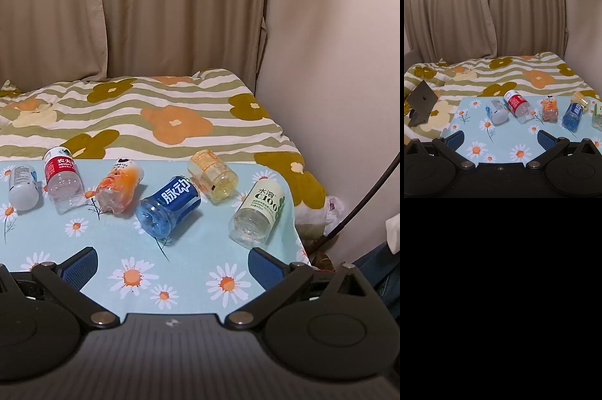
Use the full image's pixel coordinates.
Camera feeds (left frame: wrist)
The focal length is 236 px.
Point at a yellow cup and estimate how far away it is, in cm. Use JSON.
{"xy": [213, 178], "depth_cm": 38.6}
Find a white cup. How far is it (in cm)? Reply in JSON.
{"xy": [23, 186], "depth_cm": 35.5}
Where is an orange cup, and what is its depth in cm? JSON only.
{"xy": [119, 187], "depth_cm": 35.8}
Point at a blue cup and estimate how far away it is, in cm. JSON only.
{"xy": [168, 206], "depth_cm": 33.1}
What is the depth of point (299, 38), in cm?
80.3
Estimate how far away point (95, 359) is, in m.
0.042
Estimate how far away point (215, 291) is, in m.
0.303
